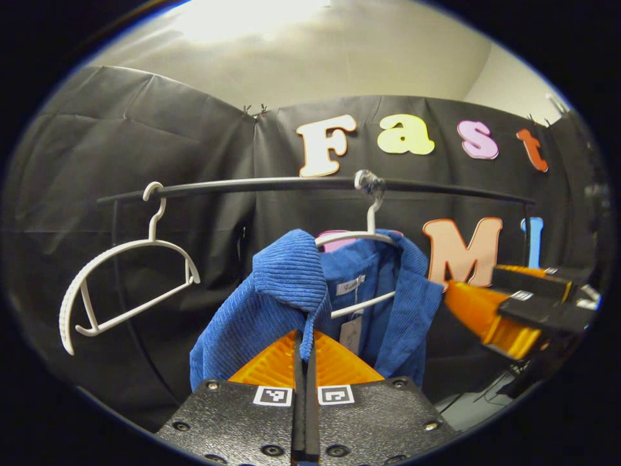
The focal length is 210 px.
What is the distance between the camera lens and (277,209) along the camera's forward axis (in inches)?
33.85

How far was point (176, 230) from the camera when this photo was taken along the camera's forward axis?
0.577 m

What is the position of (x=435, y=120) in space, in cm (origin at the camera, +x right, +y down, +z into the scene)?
(52.2, -53.2, 62.4)

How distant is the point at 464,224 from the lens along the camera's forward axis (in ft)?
1.837

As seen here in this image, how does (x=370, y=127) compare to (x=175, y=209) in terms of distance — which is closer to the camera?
(x=175, y=209)

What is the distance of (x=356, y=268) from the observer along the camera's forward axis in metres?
0.235

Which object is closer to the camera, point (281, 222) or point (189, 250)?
point (189, 250)

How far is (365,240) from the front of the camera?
25.4 centimetres

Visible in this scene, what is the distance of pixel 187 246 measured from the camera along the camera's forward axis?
0.612 m

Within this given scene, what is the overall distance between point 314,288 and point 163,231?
606 millimetres

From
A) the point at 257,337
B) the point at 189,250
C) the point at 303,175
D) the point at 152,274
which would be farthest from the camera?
the point at 303,175

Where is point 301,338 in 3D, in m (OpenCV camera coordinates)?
(-0.005, 0.080, 0.123)

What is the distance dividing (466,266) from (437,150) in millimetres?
486

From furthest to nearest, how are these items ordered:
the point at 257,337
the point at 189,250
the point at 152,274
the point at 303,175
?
1. the point at 303,175
2. the point at 189,250
3. the point at 152,274
4. the point at 257,337

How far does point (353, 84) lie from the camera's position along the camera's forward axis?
84.2cm

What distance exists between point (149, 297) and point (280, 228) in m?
0.584

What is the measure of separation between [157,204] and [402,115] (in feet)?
3.228

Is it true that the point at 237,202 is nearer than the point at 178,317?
No

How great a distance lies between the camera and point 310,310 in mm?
129

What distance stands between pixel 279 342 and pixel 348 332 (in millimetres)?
146

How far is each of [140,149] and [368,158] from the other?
0.795 m

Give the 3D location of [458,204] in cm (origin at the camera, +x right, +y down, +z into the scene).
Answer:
(50.9, -11.0, 57.2)

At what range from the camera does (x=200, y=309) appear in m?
0.626
